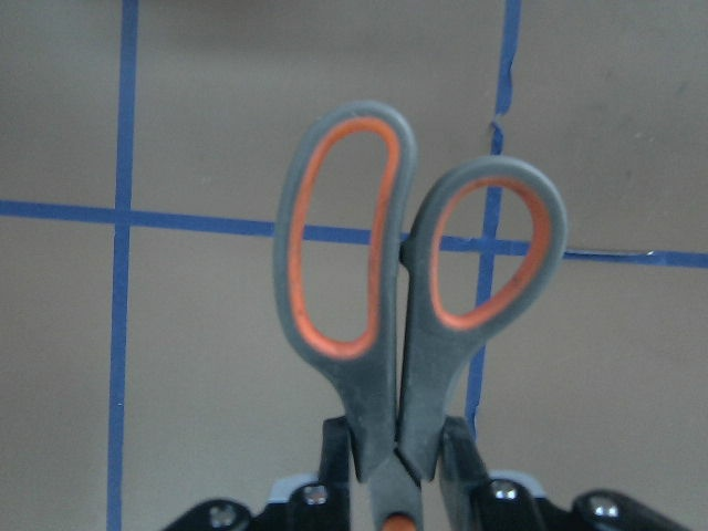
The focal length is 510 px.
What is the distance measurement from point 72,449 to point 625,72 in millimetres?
443

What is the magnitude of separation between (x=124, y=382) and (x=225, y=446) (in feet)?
0.26

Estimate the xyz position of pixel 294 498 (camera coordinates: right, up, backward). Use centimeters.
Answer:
(-1.3, -5.1, -11.3)

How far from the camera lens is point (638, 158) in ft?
1.10

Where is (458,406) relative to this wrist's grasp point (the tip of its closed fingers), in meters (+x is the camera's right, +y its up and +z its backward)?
(0.058, -0.037, -0.189)

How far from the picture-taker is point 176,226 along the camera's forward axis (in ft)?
1.09

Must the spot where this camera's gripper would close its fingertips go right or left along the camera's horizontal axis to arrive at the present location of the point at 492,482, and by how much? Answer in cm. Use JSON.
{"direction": "right", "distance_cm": 1.9}

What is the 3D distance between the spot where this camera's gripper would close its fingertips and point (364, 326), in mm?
183

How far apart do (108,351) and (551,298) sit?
0.30m

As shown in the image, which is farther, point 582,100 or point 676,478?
point 676,478

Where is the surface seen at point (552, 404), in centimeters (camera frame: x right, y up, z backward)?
(13.5, -9.4, -35.1)

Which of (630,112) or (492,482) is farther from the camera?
(630,112)

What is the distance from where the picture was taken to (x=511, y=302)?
178mm

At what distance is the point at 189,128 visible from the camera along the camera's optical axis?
328 mm

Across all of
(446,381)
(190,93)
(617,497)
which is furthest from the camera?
(190,93)

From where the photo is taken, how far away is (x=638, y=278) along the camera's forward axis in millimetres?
343

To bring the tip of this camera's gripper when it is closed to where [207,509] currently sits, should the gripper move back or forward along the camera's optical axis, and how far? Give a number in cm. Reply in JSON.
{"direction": "back", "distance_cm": 5.4}

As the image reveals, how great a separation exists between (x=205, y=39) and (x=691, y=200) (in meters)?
0.33

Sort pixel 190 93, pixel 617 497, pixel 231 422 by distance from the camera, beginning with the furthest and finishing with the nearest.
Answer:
pixel 231 422 > pixel 190 93 > pixel 617 497

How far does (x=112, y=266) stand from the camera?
33.5 cm

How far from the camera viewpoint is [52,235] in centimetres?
33.2

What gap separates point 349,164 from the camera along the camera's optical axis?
1.091ft

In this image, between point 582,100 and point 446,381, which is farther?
point 582,100

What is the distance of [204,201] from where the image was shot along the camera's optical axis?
333mm

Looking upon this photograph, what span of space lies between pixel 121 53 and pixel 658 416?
43.0cm

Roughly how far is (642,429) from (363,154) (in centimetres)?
26.8

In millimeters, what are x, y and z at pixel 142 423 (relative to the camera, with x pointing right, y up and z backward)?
(-144, -105, -346)
